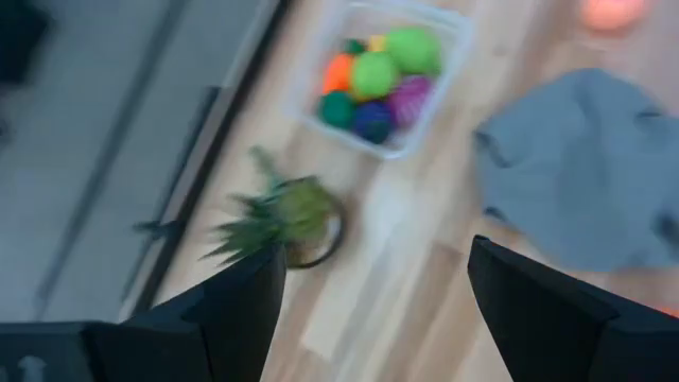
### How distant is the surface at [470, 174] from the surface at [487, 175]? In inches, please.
Roughly 1.6 in.

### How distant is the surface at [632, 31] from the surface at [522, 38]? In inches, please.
Roughly 4.1 in.

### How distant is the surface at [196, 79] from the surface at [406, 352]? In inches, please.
Roughly 67.0 in.

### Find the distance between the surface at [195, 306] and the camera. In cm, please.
Roughly 6.5 cm.

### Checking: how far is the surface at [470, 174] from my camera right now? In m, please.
Roughly 0.390 m.

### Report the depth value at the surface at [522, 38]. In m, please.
Roughly 0.396 m.

